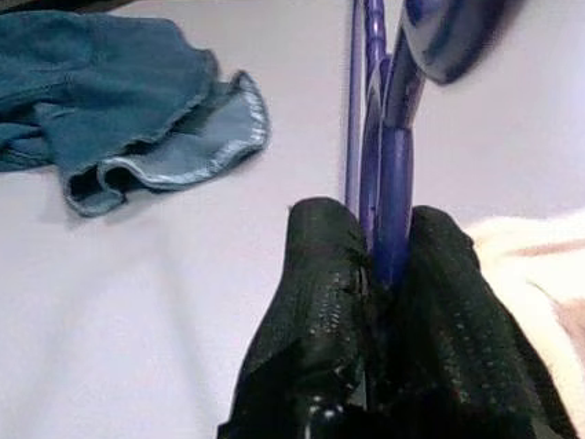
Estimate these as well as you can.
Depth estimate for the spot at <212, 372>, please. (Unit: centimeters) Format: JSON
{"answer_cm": 24.1}

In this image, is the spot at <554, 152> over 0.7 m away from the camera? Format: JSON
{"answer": false}

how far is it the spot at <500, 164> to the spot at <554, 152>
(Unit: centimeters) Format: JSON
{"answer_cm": 3.5}

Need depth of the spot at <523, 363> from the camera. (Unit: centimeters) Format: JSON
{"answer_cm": 6.4}

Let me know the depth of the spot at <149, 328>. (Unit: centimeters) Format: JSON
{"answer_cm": 27.2}

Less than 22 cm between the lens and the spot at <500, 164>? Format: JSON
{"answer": false}

